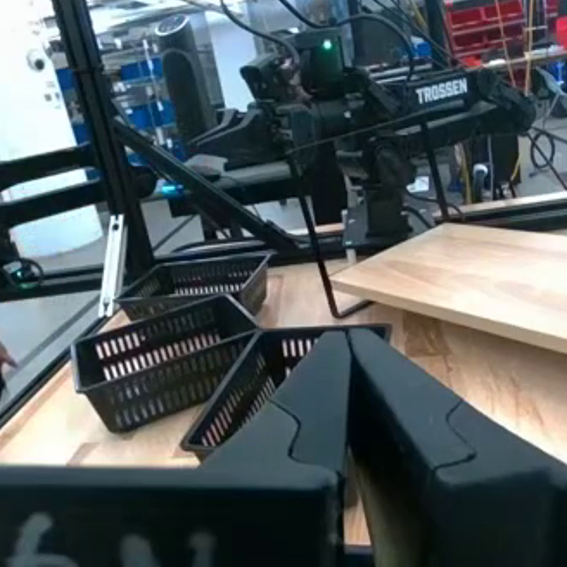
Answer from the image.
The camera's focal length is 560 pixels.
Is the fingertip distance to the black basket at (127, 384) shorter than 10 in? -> nope
